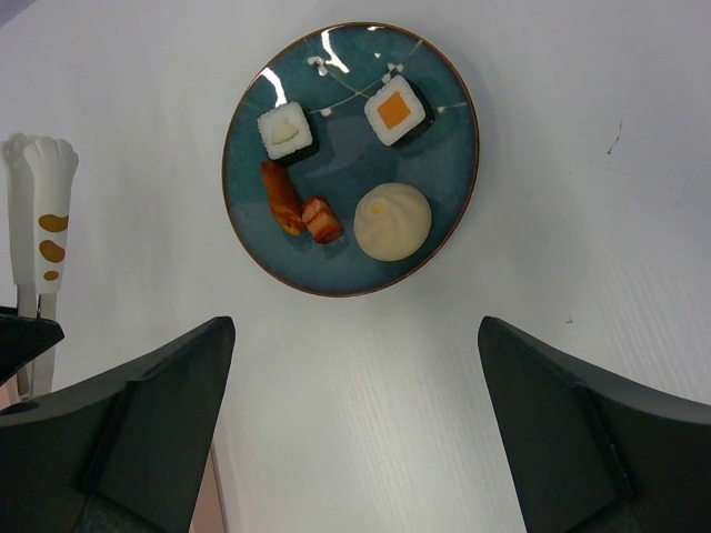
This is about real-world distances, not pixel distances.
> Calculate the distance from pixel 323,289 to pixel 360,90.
Estimated: 6.4 inches.
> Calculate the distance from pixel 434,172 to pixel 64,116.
Estimated: 17.0 inches.
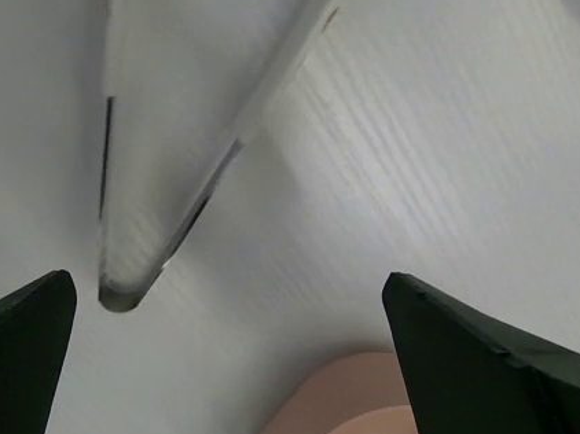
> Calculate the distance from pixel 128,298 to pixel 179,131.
Estimated: 2.7 inches.
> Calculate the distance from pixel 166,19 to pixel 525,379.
Estimated: 5.9 inches.
